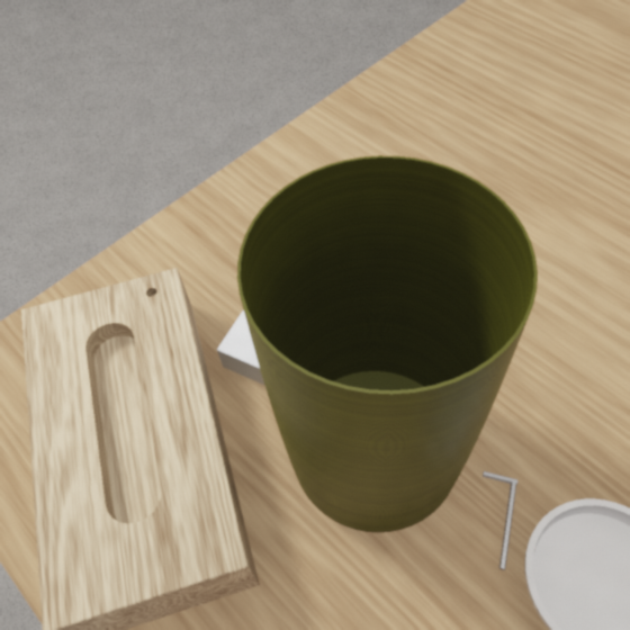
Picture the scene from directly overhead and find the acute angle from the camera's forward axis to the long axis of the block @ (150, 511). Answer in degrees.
roughly 12°
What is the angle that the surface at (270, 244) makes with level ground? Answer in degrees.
roughly 90°
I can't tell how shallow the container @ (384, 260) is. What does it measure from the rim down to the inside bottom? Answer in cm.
roughly 15.9 centimeters
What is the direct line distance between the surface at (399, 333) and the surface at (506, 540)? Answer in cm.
roughly 11.4 centimeters
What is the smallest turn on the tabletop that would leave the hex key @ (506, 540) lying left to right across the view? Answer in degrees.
roughly 74°
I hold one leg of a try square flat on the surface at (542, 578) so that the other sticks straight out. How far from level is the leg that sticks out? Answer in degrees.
roughly 90°
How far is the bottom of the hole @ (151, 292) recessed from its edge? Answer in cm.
roughly 0.6 centimeters
